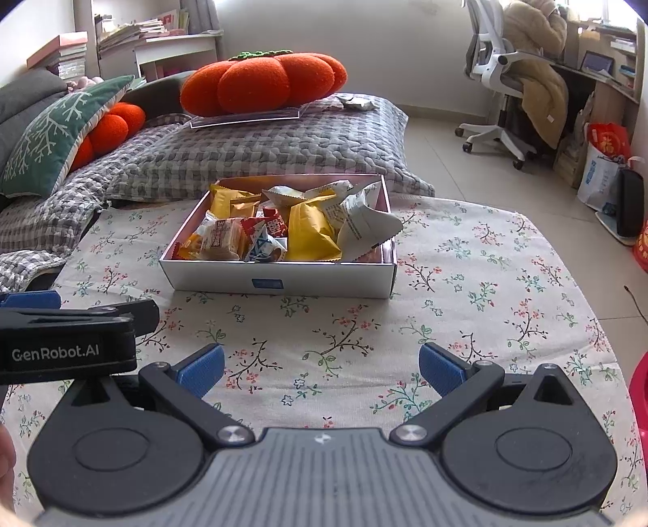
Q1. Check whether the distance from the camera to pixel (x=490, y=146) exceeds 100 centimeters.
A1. Yes.

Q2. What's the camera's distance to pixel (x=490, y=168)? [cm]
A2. 134.8 centimeters.

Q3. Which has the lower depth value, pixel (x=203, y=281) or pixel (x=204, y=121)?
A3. Pixel (x=203, y=281).

